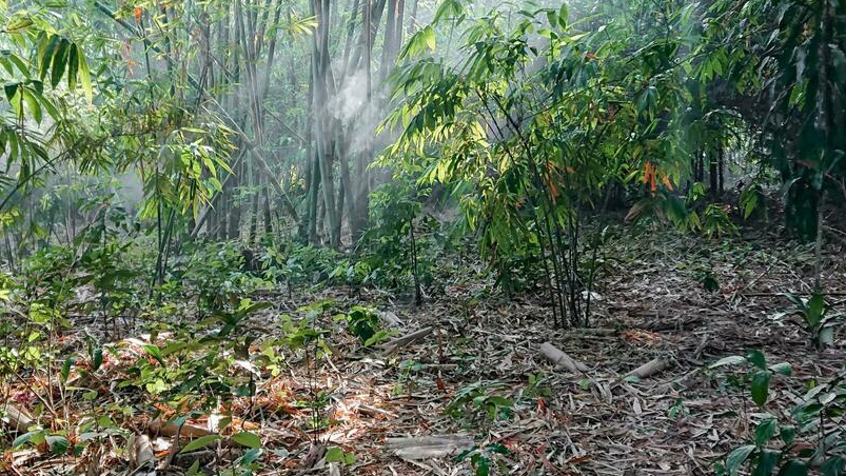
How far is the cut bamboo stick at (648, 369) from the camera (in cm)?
178.2
